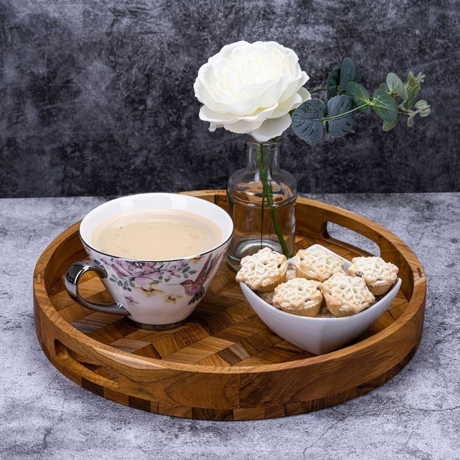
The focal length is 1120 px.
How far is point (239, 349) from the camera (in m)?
0.980
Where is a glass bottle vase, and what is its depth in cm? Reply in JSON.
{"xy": [262, 203], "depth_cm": 106.7}
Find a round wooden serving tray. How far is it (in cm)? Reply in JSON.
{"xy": [226, 337], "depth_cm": 99.7}
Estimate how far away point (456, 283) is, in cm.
113.4
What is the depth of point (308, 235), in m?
1.175
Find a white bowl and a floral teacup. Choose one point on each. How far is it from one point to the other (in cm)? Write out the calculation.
White bowl: pixel (319, 327), depth ≈ 92.2 cm
Floral teacup: pixel (151, 277), depth ≈ 95.1 cm
Difference in the image plane ≈ 14.5 cm
Depth difference = 95.1 − 92.2 = 2.9 cm
Distance = √(difference in the image plane² + depth difference²) = √(14.5² + 2.9²) = 14.8 cm
